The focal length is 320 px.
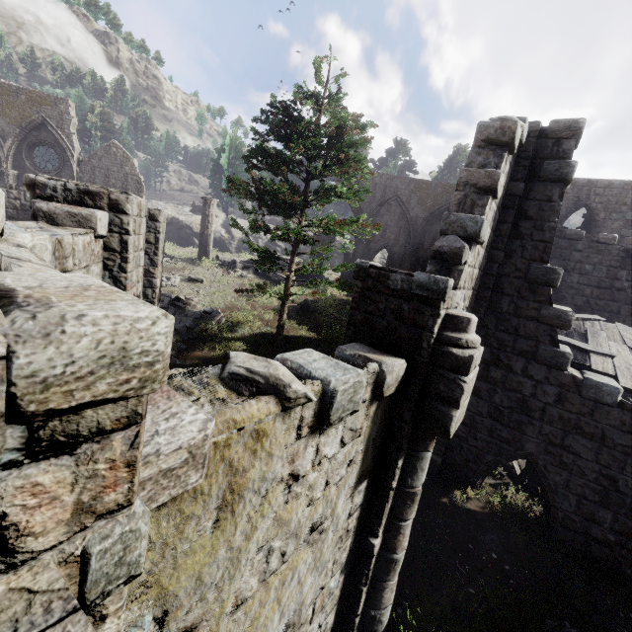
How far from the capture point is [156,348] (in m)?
1.04

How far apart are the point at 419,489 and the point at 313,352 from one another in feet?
10.5

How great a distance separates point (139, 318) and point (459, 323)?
411cm

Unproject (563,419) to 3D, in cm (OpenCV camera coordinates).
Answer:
(598, 250, 764)

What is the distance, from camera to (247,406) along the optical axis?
208 cm

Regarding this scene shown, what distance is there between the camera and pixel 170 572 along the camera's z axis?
1860 millimetres

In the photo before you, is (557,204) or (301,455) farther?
(557,204)

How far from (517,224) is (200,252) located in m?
22.0

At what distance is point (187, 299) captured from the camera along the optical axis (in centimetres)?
1602

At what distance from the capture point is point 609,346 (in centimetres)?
918

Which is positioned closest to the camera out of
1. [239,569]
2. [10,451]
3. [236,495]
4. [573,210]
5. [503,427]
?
[10,451]

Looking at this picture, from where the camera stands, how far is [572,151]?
23.9 ft

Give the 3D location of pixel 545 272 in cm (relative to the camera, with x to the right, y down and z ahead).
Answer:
(555, -106, 764)

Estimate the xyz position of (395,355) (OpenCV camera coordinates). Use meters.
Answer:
(1.12, 0.56, 4.45)

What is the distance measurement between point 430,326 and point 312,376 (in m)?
2.06

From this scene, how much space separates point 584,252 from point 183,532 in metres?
18.4

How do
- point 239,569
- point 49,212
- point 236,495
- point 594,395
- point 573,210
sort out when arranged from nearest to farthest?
point 236,495 < point 239,569 < point 49,212 < point 594,395 < point 573,210

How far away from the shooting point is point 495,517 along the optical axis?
833cm

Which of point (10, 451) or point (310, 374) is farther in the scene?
point (310, 374)

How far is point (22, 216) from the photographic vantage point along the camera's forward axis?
16188 millimetres

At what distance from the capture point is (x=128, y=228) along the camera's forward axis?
212 inches

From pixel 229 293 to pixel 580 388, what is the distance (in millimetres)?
17353

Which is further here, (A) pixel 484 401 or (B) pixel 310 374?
(A) pixel 484 401
